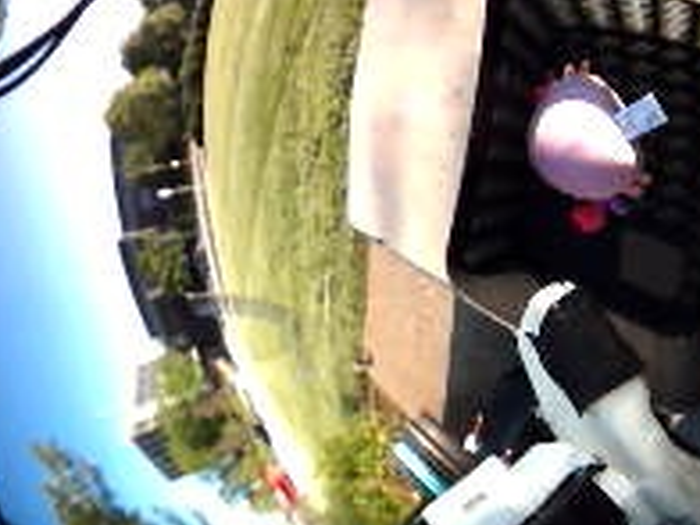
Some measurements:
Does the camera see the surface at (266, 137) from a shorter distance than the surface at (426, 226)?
No.
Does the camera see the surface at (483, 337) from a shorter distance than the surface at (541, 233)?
No.
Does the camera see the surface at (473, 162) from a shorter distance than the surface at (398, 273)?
Yes.
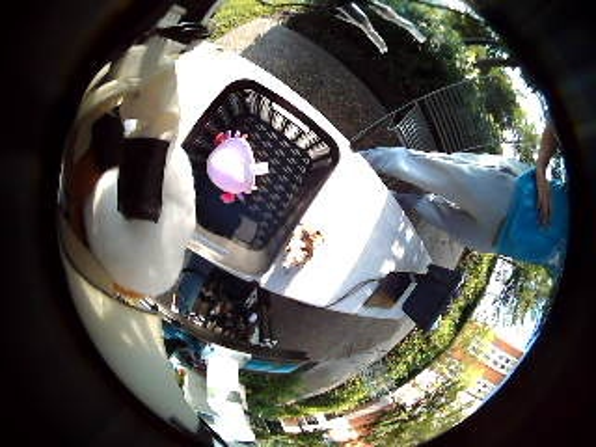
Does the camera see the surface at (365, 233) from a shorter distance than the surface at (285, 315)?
Yes.
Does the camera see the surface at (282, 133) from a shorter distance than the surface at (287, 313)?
Yes.
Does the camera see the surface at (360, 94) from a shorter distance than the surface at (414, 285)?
No.
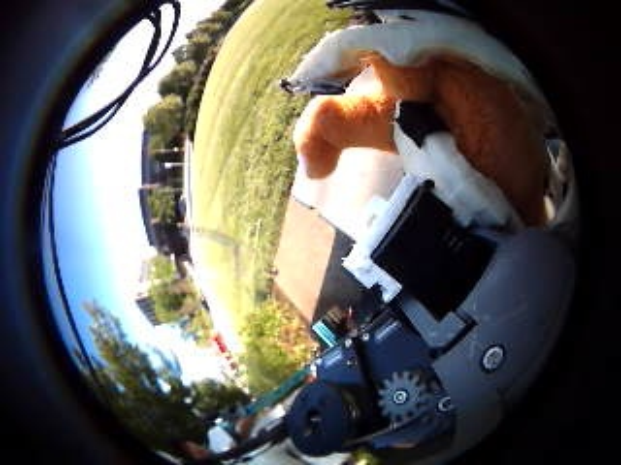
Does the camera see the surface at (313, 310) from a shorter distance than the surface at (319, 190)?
No.
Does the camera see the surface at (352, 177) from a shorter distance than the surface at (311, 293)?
Yes.
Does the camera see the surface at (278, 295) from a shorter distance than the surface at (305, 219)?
No.
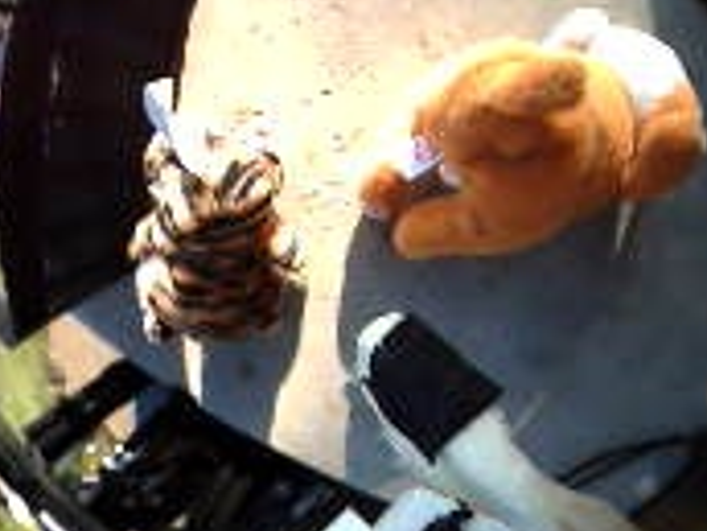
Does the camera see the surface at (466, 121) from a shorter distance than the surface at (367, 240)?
Yes.
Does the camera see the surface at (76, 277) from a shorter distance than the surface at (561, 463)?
Yes.
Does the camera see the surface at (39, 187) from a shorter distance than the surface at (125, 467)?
Yes.
